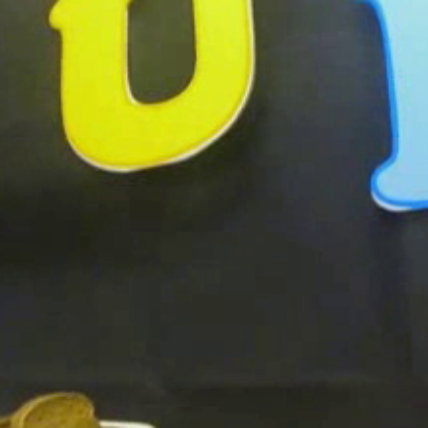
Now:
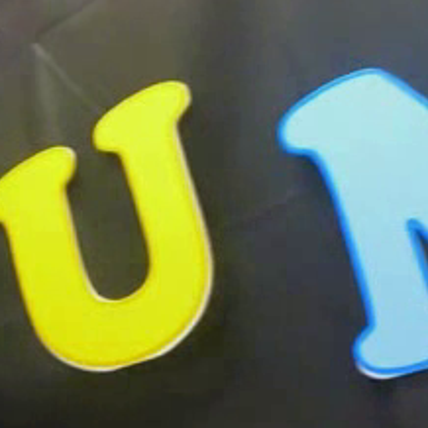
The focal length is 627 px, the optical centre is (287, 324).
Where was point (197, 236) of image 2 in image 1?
[245, 56]
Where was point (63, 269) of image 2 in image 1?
[107, 73]
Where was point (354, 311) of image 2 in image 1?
[380, 143]
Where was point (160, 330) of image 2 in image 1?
[185, 137]
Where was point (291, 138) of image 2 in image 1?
out of view
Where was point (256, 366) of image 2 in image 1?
[271, 186]
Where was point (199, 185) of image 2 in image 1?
[258, 14]
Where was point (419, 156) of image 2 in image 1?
out of view
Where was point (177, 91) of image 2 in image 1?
out of view
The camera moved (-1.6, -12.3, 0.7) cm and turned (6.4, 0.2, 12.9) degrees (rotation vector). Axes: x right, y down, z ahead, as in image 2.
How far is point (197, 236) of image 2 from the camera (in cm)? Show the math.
In image 1: (245, 56)
Lens distortion: too large to triangulate
Depth by eye ≈ 61.6 cm
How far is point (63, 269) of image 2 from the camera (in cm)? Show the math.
In image 1: (107, 73)
Lens distortion: too large to triangulate
Depth by eye ≈ 68.3 cm
